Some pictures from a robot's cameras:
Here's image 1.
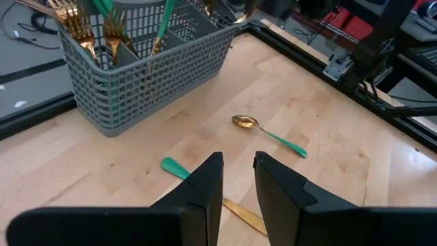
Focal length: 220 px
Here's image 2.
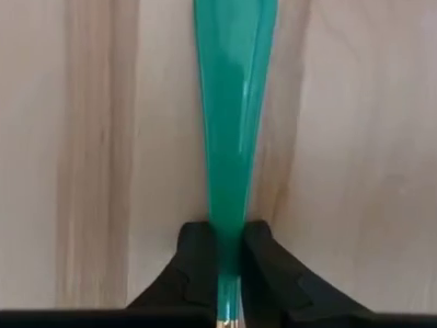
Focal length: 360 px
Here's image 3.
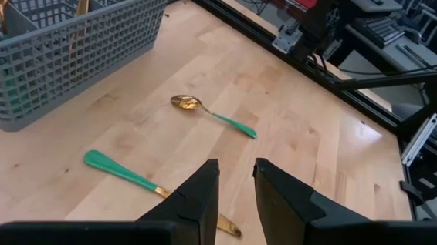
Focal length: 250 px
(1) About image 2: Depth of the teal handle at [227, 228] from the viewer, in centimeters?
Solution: ~9.3 centimetres
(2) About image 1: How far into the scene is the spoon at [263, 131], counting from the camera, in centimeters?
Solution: ~45.3 centimetres
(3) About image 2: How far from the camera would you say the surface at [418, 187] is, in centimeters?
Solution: ~9.6 centimetres
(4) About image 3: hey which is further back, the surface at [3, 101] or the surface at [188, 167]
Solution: The surface at [188, 167]
